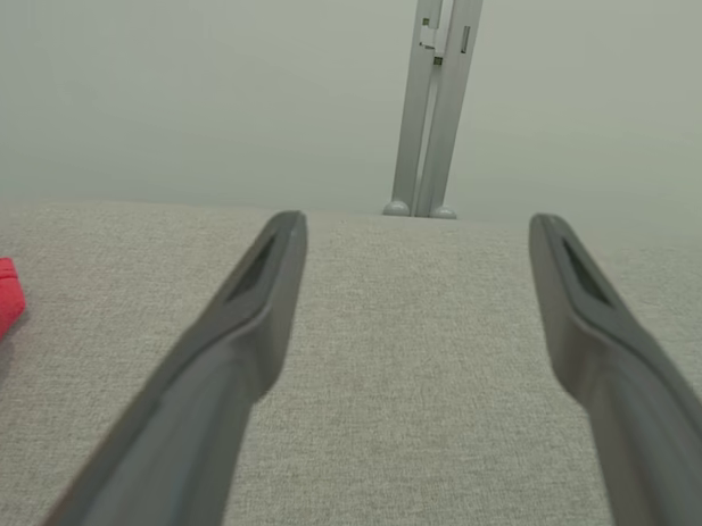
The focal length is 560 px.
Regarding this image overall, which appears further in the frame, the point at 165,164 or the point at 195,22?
the point at 165,164

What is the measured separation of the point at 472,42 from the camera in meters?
0.687

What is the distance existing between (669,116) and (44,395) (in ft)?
2.665

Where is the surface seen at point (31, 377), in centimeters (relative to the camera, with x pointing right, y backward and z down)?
(-15.8, -29.3, 5.6)

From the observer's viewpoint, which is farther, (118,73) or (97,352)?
(118,73)

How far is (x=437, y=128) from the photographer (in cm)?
75.1

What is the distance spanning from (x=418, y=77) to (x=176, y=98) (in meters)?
0.317

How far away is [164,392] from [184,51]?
705mm

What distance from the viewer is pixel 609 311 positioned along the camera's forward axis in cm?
8.1

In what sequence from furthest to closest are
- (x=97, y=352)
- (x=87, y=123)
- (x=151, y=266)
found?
1. (x=87, y=123)
2. (x=151, y=266)
3. (x=97, y=352)

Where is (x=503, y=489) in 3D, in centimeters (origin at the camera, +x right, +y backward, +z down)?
(6.9, -25.8, 10.2)

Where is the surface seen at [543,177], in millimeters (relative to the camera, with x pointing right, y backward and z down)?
(285, -795, -127)

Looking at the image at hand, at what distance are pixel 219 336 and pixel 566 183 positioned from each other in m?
0.808

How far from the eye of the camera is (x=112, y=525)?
0.059 m

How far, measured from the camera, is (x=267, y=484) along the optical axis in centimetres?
25.3

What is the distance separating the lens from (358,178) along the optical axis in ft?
2.594

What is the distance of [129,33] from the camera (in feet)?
2.213

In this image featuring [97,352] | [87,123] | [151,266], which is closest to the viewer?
[97,352]

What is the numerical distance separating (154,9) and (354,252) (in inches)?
17.79

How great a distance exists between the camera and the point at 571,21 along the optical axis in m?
0.676

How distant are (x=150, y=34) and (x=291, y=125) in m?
0.204

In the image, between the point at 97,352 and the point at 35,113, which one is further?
the point at 35,113

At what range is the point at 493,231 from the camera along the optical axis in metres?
0.494
